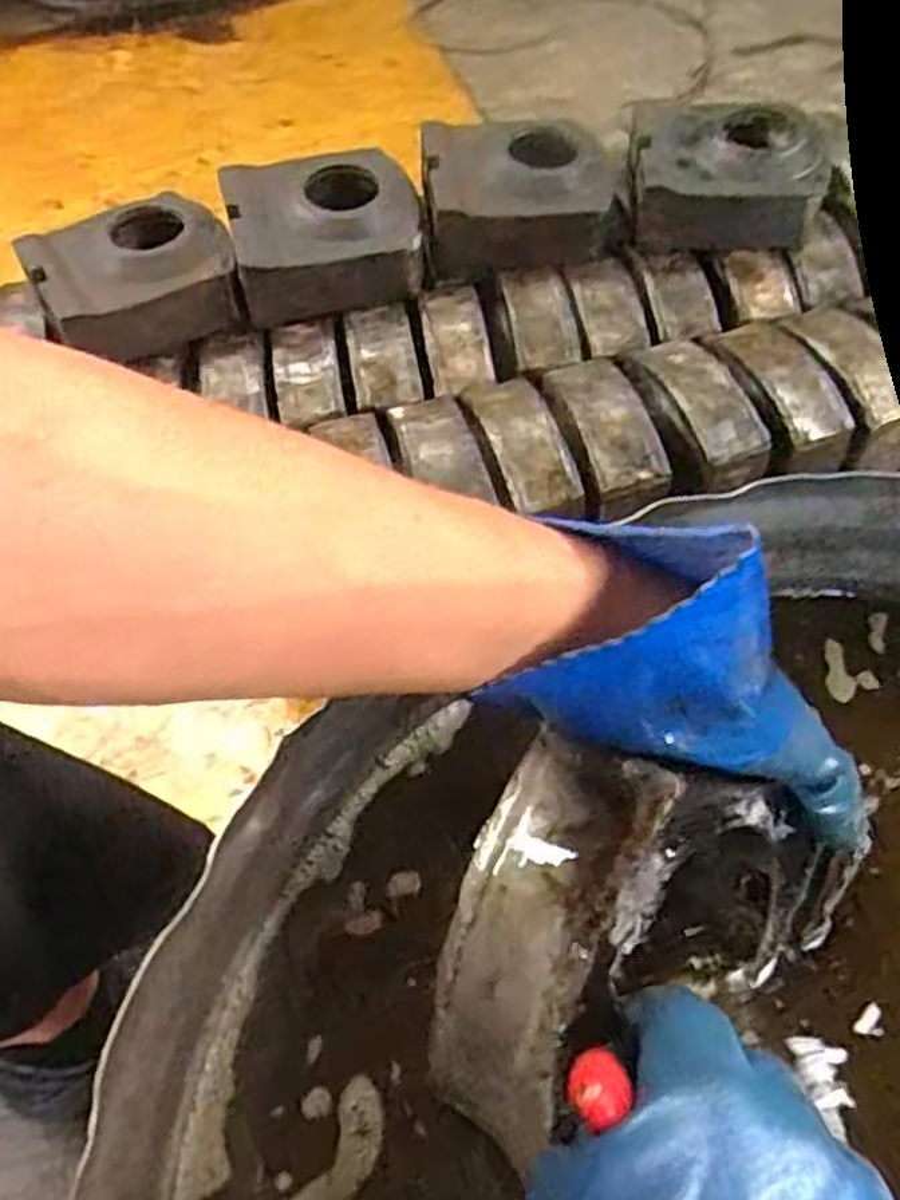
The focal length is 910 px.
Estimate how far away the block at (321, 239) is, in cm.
92.2
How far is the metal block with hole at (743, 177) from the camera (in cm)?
92.7
